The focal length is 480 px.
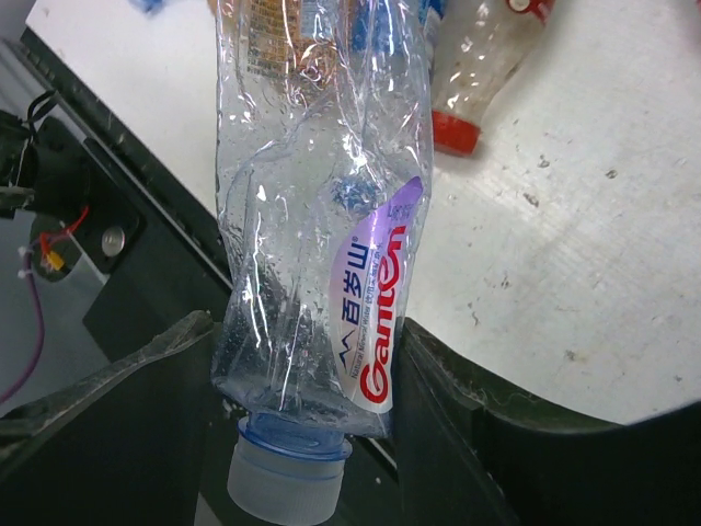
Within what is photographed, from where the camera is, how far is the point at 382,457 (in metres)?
0.323

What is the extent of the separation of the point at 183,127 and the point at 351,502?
0.339m

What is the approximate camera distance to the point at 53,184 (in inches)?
16.28

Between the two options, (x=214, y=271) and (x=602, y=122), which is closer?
(x=602, y=122)

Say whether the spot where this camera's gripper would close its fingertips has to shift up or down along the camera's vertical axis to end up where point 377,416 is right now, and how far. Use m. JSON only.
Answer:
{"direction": "down", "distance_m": 0.018}

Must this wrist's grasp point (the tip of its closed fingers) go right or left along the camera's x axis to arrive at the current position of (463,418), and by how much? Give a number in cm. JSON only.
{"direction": "right", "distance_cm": 3.3}

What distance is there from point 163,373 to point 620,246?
0.273m

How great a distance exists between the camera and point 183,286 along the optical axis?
1.314 feet

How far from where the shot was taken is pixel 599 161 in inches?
11.49

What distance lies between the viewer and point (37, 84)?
0.513m

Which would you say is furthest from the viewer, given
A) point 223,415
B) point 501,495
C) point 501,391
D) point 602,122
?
point 223,415

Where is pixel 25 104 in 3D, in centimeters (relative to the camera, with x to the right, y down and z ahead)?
(-37.7, -18.4, 51.7)

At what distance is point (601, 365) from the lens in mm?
280

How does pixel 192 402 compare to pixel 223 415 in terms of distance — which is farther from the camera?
pixel 223 415

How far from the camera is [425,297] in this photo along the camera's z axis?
12.69 inches

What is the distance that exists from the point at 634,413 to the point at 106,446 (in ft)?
0.943

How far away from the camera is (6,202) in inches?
5.68

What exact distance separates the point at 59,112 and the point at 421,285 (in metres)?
0.442

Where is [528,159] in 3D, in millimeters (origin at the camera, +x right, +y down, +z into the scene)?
(111, -65, 307)

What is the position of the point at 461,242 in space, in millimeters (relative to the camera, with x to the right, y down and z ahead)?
(72, -13, 317)

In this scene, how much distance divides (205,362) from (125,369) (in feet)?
0.100

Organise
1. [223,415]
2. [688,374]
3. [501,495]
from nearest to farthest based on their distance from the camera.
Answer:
[501,495]
[688,374]
[223,415]

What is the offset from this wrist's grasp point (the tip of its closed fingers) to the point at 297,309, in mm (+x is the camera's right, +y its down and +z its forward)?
(3, -6, -31)

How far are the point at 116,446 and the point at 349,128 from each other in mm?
88

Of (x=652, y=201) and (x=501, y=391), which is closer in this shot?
(x=501, y=391)

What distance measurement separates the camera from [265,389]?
0.379 feet

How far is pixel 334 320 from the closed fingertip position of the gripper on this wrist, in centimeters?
3.4
